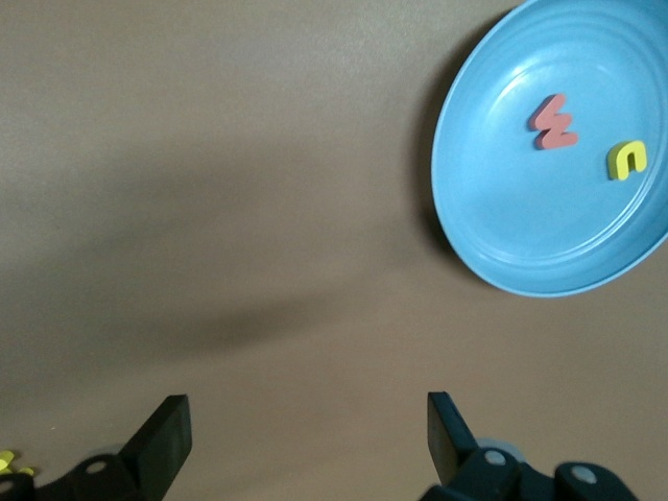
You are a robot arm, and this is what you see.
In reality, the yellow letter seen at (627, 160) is 1.1 in wide.
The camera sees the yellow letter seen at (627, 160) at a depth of 11.2 in.
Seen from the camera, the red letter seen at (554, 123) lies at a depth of 10.2 in.
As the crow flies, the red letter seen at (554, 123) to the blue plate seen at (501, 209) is 2.5 in.
